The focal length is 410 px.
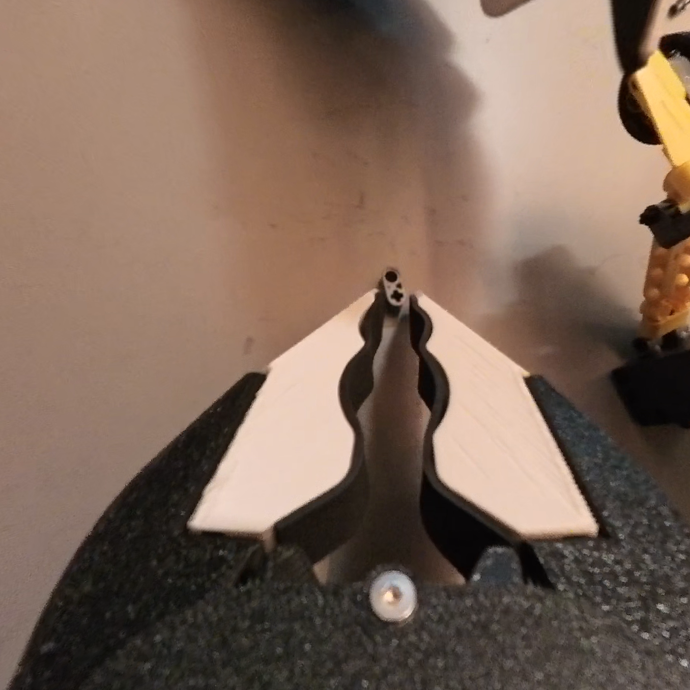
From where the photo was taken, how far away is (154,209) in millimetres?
163

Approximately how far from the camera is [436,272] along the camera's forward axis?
0.532ft

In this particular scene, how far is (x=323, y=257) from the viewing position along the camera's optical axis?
0.529 ft

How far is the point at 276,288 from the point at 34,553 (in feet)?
0.349

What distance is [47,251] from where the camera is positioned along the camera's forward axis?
0.157m

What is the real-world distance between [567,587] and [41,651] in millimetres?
68

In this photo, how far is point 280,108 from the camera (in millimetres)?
175

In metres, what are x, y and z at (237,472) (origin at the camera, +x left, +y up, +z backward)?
(0.018, -0.022, -0.076)

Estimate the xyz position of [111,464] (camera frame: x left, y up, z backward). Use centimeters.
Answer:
(7.1, -3.7, -14.2)

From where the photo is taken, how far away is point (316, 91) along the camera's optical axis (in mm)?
178

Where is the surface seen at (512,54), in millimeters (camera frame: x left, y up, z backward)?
(-85, 145, -190)

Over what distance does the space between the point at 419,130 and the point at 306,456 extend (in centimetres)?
15.8

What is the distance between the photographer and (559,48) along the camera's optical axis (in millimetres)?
192

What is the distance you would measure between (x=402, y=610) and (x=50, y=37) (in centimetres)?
23.2

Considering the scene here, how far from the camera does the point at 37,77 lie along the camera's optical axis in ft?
0.565

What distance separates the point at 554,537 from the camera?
0.060 meters
